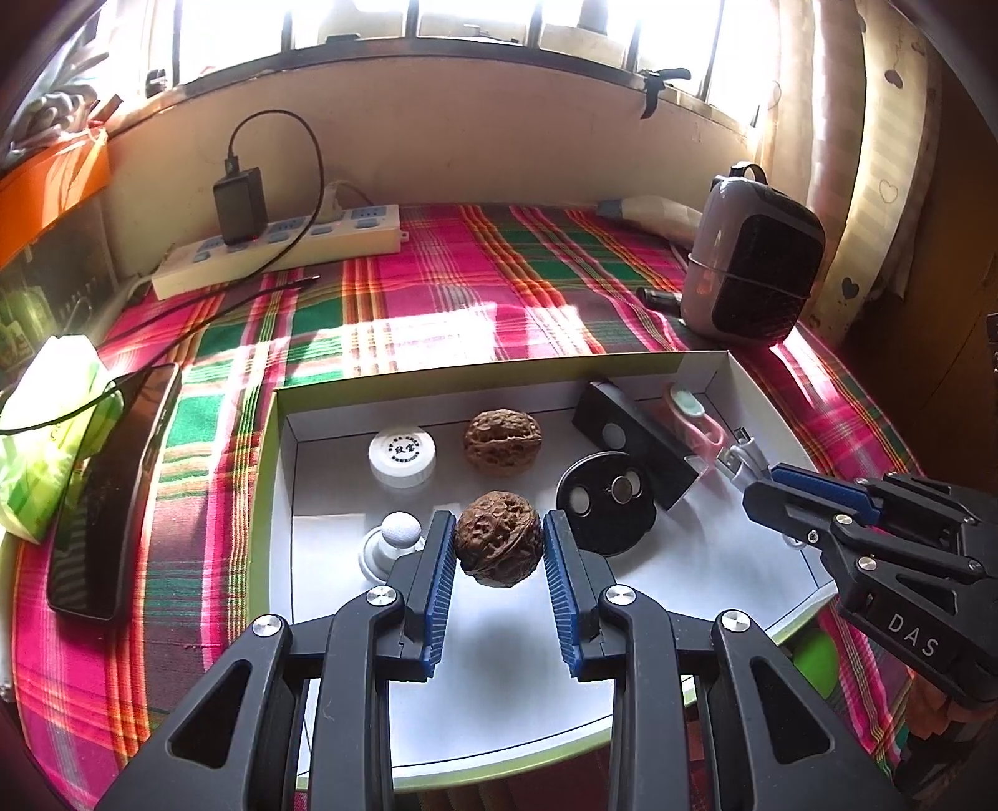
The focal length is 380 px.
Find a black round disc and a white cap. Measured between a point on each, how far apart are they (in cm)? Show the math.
Black round disc: at (604, 496), depth ≈ 14.5 cm
White cap: at (400, 454), depth ≈ 14.7 cm
Gap in the image plane ≈ 8.2 cm
Depth gap = 14.7 - 14.5 = 0.2 cm
Straight-line distance = sqrt(gap in the image plane^2 + depth gap^2) = sqrt(8.2^2 + 0.2^2) = 8.2 cm
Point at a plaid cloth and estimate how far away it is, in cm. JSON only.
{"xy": [497, 282], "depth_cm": 28.8}
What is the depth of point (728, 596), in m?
0.136
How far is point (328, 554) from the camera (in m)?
0.134
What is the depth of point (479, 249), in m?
0.330
